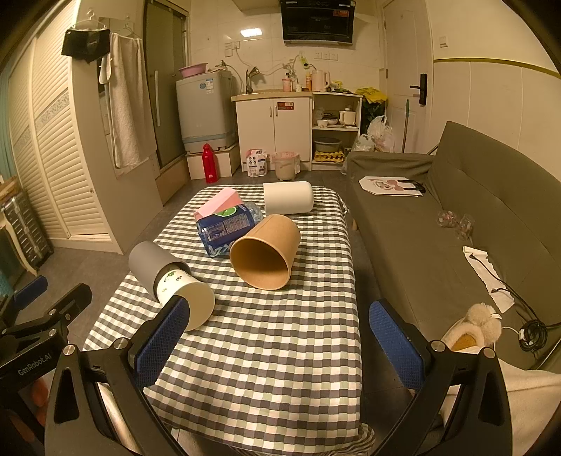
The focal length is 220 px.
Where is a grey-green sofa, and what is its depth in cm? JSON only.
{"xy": [458, 208], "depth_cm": 75.4}
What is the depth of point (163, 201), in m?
1.678
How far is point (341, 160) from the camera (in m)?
2.046
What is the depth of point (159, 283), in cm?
24.8
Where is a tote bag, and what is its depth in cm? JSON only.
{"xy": [393, 183], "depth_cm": 106.4}
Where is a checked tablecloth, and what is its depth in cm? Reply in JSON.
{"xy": [280, 368], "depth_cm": 21.0}
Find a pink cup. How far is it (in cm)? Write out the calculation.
Position in the image: (218, 201)
Opposite edges: (197, 209), (238, 193)
Apparent span = √((238 - 197)² + (209 - 193)²) = 44 px
Physical span ≈ 9.2 cm
Distance from the camera = focal length × physical span / apparent span = 220 × 9.2 / 44 = 46.0 cm
